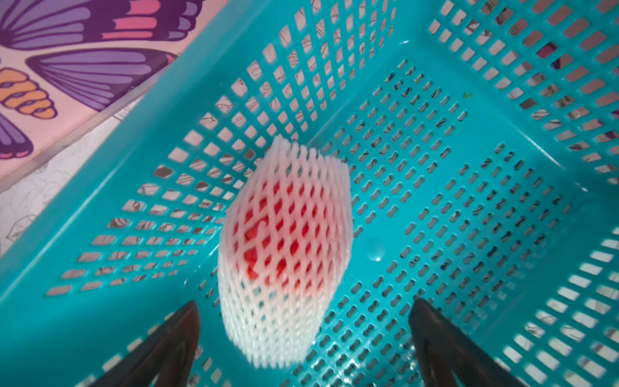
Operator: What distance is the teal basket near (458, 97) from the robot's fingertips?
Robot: around 190 mm
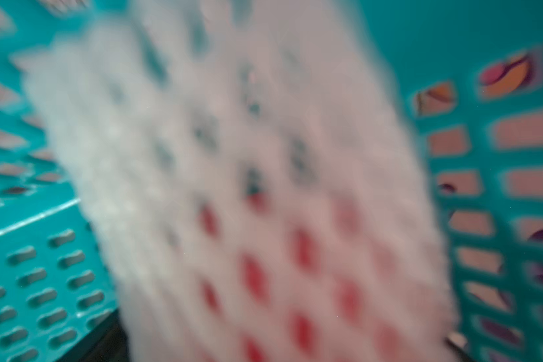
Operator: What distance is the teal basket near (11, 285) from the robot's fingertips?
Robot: around 104 mm
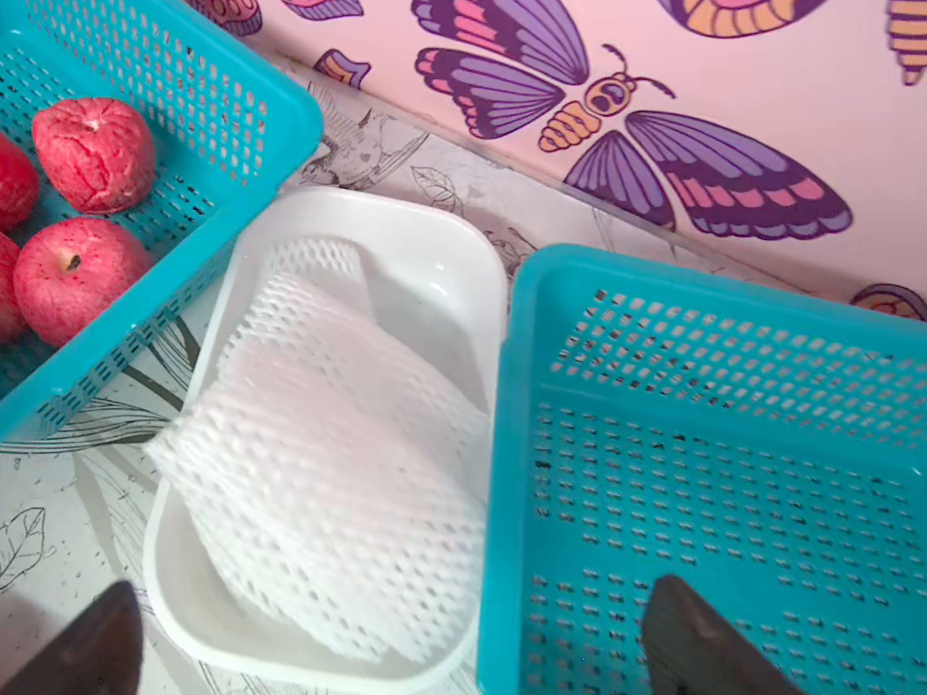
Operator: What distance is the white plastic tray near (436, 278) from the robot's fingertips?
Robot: around 305 mm
